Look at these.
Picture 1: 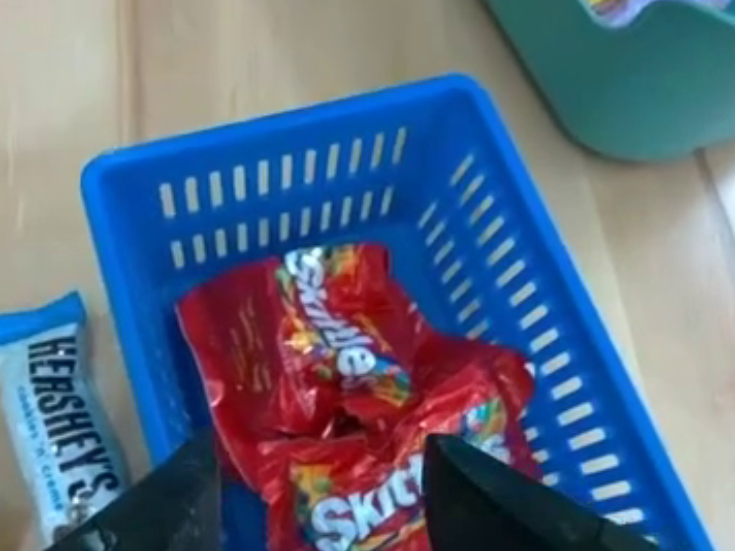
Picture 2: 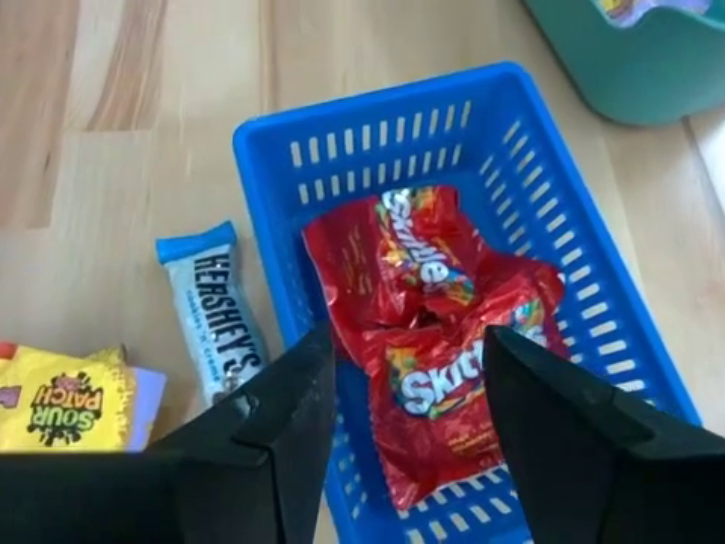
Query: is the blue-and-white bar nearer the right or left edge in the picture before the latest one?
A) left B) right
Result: A
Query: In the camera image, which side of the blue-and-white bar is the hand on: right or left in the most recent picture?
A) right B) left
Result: A
